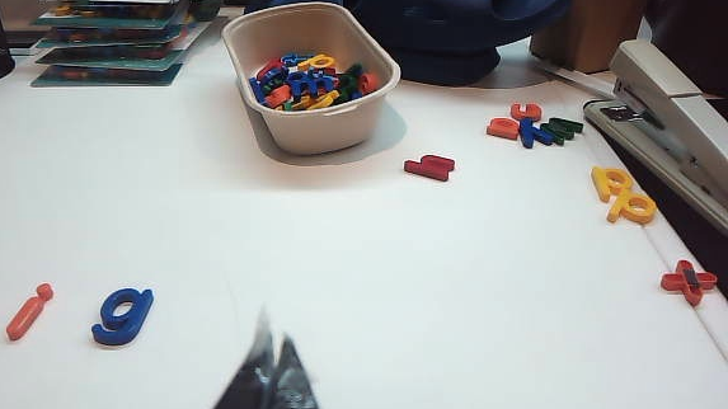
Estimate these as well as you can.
the stapler near (658,118) left-right offset from the jaws: 23.3 cm to the right
sensor-to-stapler near (658,118) distance: 40.4 cm
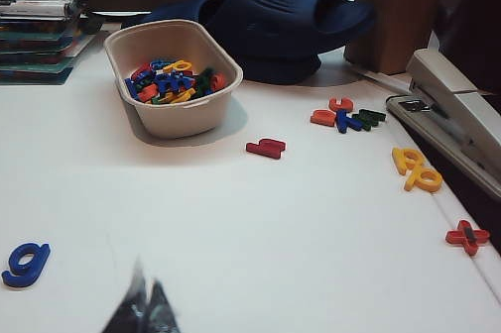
the stapler near (453,115) left-right offset from the jaws: 22.7 cm to the right
sensor-to-stapler near (453,115) distance: 38.4 cm
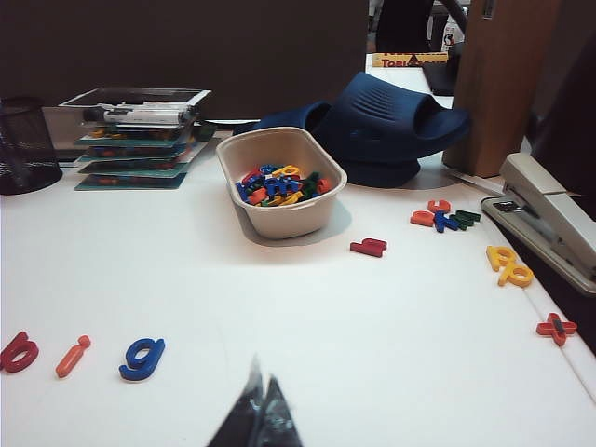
the stapler near (536,209) left-right offset from the jaws: 21.8 cm to the right
sensor-to-stapler near (536,209) distance: 39.3 cm
